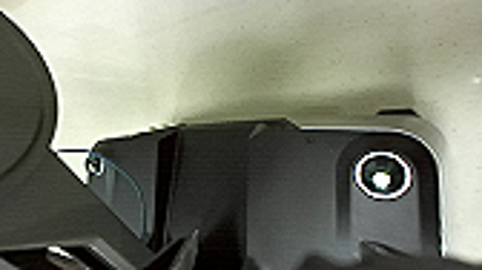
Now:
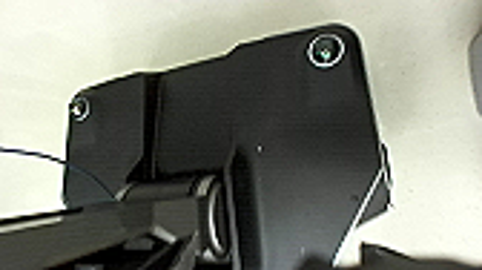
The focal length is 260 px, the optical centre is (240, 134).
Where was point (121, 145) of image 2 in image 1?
[133, 214]
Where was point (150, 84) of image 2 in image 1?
[164, 148]
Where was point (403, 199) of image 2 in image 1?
out of view
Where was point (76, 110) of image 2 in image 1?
[91, 167]
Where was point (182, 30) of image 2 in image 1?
[214, 51]
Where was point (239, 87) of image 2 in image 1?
[259, 192]
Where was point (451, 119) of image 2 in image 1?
out of view
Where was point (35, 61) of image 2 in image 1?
[76, 68]
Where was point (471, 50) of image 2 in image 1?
out of view
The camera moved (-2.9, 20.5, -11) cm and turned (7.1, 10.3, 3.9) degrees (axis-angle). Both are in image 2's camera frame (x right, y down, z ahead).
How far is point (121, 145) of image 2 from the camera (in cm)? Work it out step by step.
Match in image 1: (133, 214)
Lens distortion: small
Corrected for the turn = (133, 214) rotated by (-7.1, -10.3, -3.9) degrees = (74, 271)
Disparity in y = 271 - 145 = 126 px
Pixels from centre = 271 - 134 = 137 px
Depth = (focal length * move down - pixels from centre * move ahead) / disparity = (260 * 20.5 - 137 * (-11)) / 126 = (5330 - (-1507)) / 126 = 6837 / 126 = 54.3 cm
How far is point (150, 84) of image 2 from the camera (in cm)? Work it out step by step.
Match in image 1: (164, 148)
Lens distortion: small
Corrected for the turn = (164, 148) rotated by (-7.1, -10.3, -3.9) degrees = (110, 190)
Disparity in y = 190 - 84 = 106 px
Pixels from centre = 190 - 134 = 56 px
Depth = (focal length * move down - pixels from centre * move ahead) / disparity = (260 * 20.5 - 56 * (-11)) / 106 = (5330 - (-616)) / 106 = 5946 / 106 = 56.1 cm
